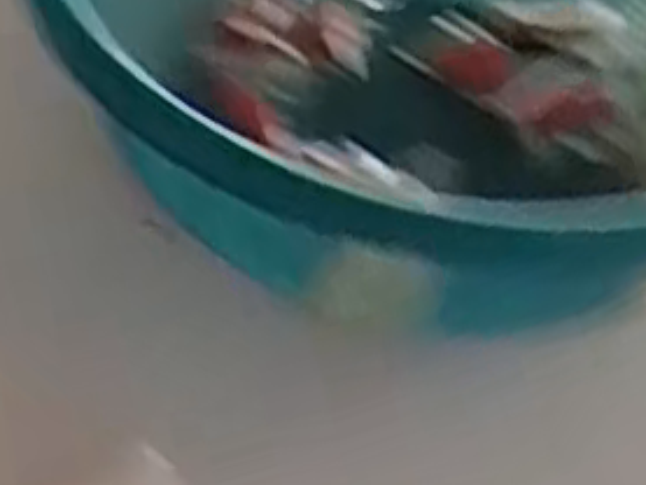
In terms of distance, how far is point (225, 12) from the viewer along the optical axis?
1.796 ft

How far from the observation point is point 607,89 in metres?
0.536

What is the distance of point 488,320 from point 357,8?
0.592 feet

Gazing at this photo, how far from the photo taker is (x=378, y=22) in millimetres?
547

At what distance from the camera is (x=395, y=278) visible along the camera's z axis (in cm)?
38.6

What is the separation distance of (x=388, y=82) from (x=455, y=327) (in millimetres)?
138

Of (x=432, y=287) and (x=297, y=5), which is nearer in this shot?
(x=432, y=287)

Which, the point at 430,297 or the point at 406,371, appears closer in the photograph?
the point at 430,297

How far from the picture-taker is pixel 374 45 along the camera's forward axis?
544mm

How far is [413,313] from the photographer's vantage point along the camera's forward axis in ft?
1.368

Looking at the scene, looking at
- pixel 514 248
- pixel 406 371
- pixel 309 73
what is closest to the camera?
pixel 514 248

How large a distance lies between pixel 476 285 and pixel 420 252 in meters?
0.034

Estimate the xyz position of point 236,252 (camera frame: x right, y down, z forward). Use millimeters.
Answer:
(-27, 3, 405)

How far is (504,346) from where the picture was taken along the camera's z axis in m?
0.443

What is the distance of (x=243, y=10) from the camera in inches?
21.48

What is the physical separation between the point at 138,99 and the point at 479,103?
207 mm

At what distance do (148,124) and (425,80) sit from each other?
19.8 cm

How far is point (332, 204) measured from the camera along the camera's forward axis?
0.350 meters

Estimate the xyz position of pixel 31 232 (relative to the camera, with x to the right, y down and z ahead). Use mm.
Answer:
(-150, -5, 671)

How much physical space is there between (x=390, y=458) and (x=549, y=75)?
166 millimetres

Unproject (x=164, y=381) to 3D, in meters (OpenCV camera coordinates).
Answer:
(-0.068, 0.060, 0.567)

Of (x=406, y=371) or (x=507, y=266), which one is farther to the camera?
(x=406, y=371)

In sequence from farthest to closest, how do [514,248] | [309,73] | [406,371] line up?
[309,73]
[406,371]
[514,248]
